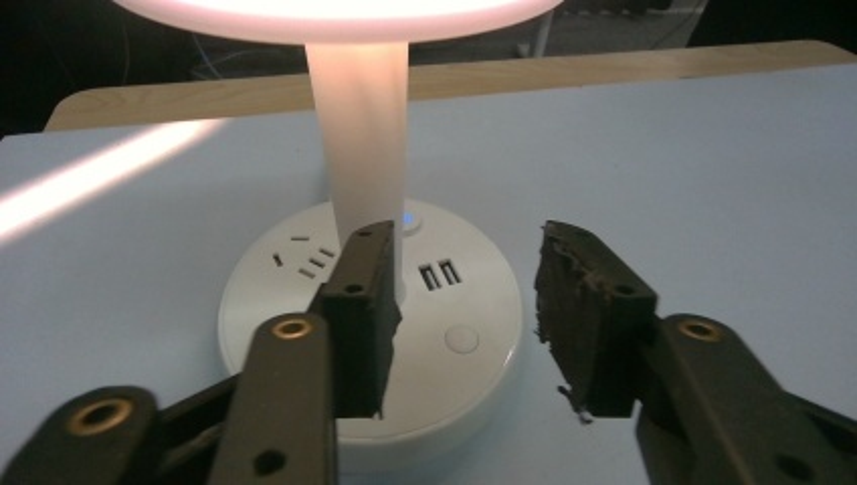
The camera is 17.0 centimeters above the work surface.
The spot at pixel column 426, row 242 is 3.0 centimeters above the work surface.
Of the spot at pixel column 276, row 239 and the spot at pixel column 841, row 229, the spot at pixel column 841, row 229 is lower.
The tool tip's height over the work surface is 8.3 centimeters.
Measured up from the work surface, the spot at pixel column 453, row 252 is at 3.0 centimeters.
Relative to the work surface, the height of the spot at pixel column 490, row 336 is 3.0 centimeters.
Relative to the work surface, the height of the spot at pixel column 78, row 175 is 0.0 centimeters.
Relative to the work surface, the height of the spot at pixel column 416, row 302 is 3.0 centimeters.
